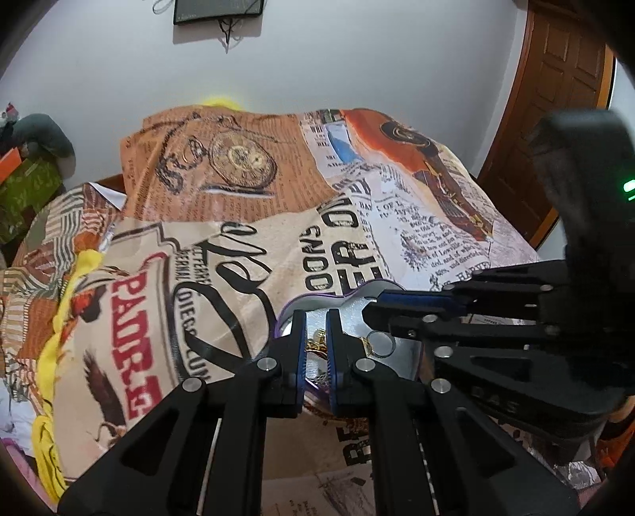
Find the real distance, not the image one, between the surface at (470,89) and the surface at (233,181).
~72.6 inches
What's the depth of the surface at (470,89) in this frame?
~47.1 inches
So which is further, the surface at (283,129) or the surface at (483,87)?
The surface at (483,87)
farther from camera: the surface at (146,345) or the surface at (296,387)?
The surface at (146,345)
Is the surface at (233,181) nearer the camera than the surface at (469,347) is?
No
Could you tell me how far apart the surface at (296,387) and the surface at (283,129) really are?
~23.1 inches
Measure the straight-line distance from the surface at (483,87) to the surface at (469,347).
~82.3 inches
